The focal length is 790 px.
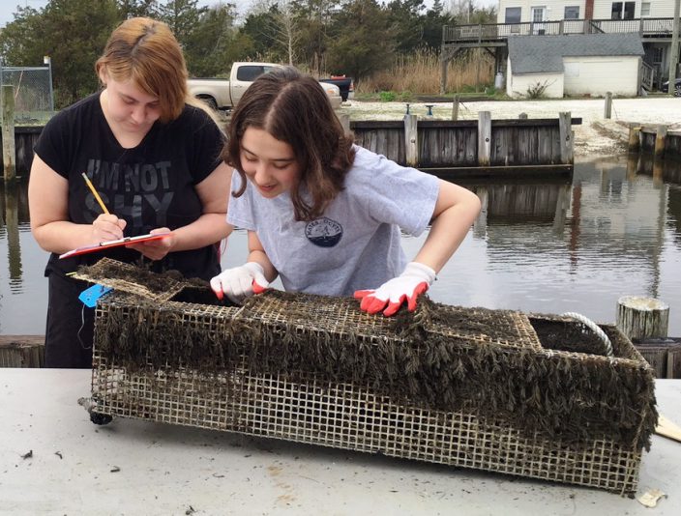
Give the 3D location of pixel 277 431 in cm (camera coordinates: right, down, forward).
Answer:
(-16, 44, 201)

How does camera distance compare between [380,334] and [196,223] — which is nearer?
[380,334]

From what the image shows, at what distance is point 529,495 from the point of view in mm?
1878

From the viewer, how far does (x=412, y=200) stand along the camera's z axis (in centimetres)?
220

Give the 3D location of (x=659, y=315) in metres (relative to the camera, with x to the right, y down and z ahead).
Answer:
(1.68, 0.30, 4.17)

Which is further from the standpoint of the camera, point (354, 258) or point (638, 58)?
point (638, 58)

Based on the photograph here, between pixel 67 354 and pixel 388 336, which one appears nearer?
pixel 388 336

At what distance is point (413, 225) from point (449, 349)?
16.9 inches

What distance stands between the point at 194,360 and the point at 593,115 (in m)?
24.3

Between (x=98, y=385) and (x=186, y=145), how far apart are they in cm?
94

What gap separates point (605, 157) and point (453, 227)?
1899cm

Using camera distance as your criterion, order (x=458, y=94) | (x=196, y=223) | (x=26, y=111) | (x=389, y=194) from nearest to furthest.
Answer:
(x=389, y=194), (x=196, y=223), (x=26, y=111), (x=458, y=94)

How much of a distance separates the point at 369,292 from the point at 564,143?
604 inches

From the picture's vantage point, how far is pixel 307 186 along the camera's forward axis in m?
2.18

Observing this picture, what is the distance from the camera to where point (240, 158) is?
2174 mm

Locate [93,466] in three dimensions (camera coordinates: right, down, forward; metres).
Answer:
(-0.62, 0.52, 1.97)

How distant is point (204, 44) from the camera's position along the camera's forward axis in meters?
30.9

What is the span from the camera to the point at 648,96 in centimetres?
3391

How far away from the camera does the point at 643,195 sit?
1414cm

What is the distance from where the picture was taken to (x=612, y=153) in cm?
2044

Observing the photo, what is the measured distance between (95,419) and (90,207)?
0.77m

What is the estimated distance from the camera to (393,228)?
2.45 m

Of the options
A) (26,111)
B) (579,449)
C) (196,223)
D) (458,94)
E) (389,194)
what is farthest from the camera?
(458,94)
